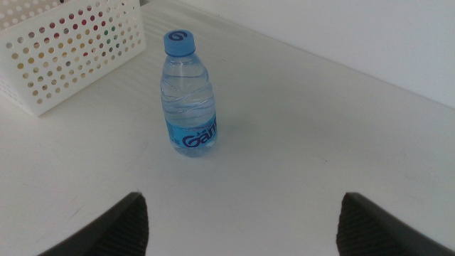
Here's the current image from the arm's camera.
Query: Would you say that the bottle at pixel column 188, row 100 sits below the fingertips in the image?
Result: No
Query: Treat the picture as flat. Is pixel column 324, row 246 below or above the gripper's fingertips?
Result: Below
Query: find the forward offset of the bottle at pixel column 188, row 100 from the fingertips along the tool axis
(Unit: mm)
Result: Approximately 245 millimeters
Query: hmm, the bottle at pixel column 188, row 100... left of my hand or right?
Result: Left
